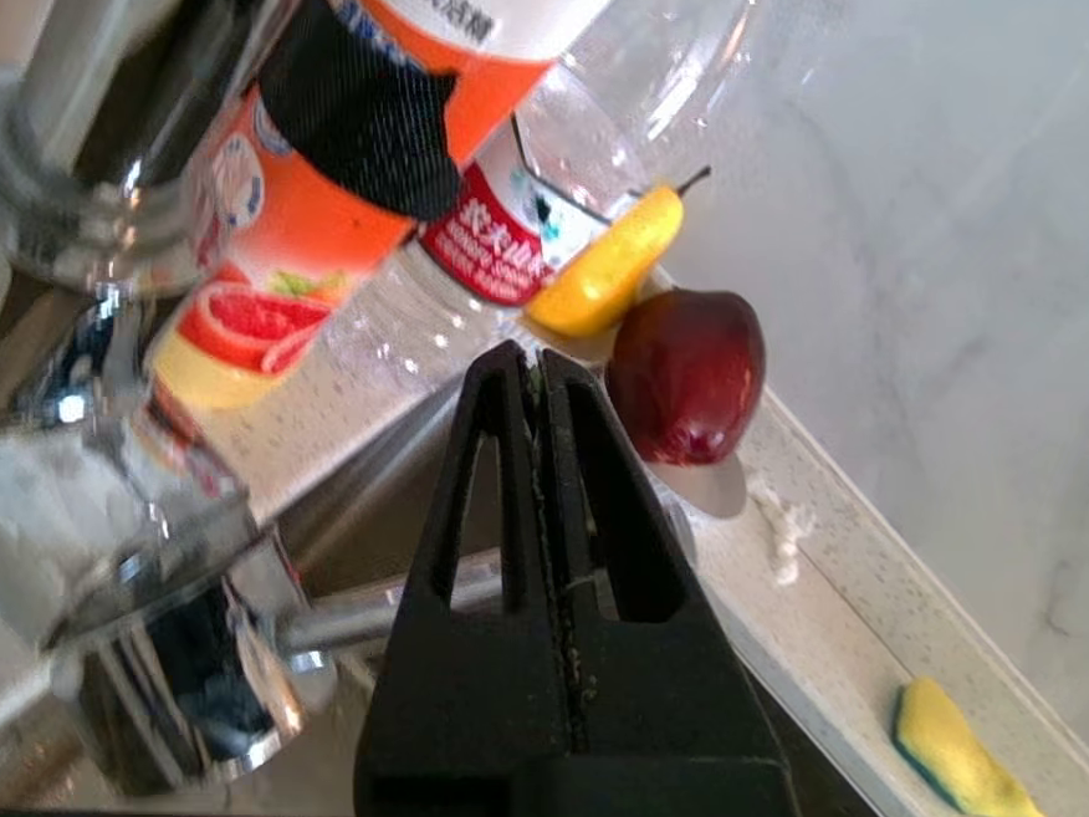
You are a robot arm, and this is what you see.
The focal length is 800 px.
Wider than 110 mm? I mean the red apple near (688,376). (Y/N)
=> N
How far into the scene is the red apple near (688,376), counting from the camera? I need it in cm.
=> Roughly 36.5 cm
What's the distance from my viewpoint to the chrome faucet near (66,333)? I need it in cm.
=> Roughly 11.5 cm
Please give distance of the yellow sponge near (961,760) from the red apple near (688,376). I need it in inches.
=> Roughly 9.3 in
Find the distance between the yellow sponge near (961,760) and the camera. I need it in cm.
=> Roughly 38.9 cm
